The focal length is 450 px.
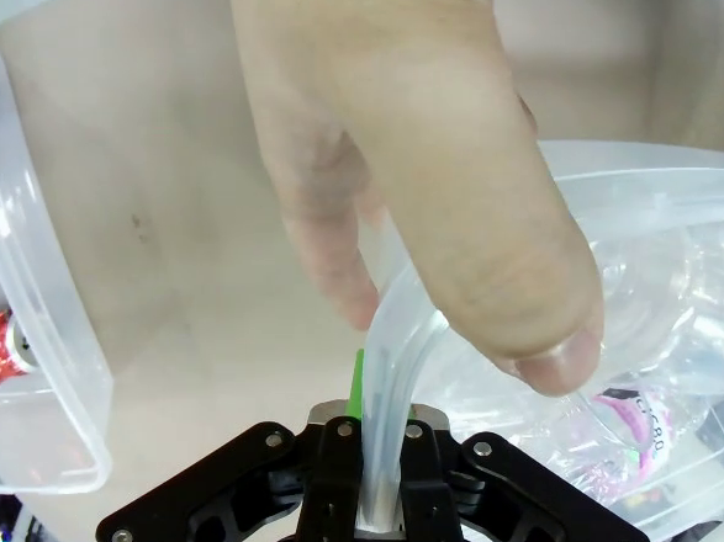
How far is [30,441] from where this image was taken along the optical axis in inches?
13.82

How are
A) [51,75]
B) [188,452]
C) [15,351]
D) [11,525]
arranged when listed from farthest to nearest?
[11,525], [188,452], [15,351], [51,75]

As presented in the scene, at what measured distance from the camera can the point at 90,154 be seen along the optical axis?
0.845ft

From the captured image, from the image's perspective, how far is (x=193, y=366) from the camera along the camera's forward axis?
0.342 meters

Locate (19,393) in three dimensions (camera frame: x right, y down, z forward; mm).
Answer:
(-325, 117, 324)

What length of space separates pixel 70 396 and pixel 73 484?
0.090 m

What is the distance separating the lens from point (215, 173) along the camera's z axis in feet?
0.920

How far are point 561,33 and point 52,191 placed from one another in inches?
15.19

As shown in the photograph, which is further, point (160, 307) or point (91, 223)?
point (160, 307)

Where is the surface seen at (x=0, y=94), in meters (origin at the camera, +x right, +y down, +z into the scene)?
(-0.254, -0.125, 0.222)

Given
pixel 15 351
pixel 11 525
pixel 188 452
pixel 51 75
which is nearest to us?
pixel 51 75

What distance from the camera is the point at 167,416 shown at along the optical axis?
0.360m

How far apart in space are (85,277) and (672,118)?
508mm

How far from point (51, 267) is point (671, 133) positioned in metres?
0.526

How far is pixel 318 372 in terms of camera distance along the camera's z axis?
1.194 feet

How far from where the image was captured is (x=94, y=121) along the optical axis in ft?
0.816

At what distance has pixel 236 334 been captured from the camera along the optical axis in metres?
0.336

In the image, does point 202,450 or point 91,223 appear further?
point 202,450

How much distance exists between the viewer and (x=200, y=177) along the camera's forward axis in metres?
0.280

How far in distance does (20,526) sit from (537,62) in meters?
2.014

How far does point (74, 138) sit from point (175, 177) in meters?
0.080

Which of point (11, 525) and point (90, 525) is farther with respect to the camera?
point (11, 525)

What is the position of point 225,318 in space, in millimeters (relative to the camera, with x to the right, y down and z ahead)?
(-104, 36, 328)
